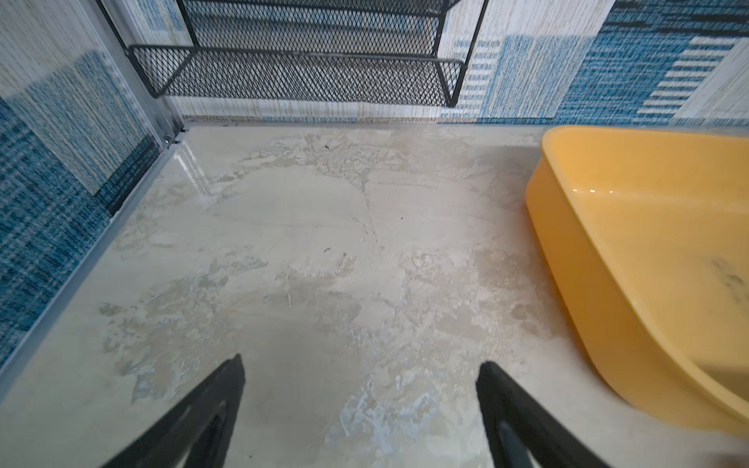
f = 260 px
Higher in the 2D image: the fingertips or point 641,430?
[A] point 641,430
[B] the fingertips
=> B
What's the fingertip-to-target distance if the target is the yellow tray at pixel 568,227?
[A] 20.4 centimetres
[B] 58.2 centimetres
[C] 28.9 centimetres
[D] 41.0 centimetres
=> A
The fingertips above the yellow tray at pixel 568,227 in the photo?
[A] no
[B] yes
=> A
